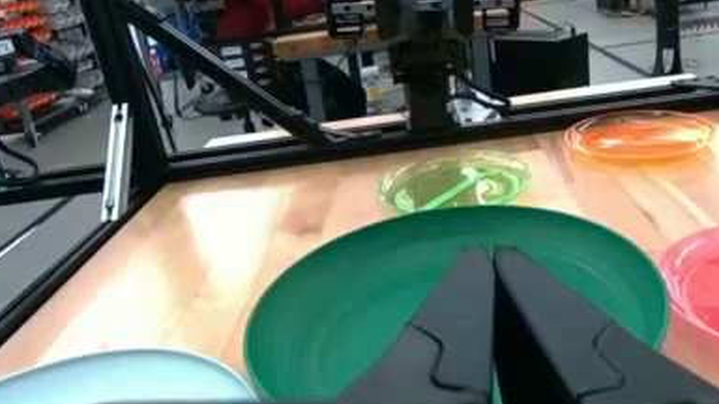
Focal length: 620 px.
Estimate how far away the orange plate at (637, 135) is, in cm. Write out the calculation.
Physical size ≈ 15.2 cm
Edge pixels: (566, 135), (712, 135)
Size in the image = 712 − 566 = 146 px
Depth = focal length × physical size ÷ size in the image = 620 × 15.2 ÷ 146 = 64.5 cm
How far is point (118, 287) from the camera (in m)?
0.512
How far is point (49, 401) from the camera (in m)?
0.367
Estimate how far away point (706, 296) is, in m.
0.387
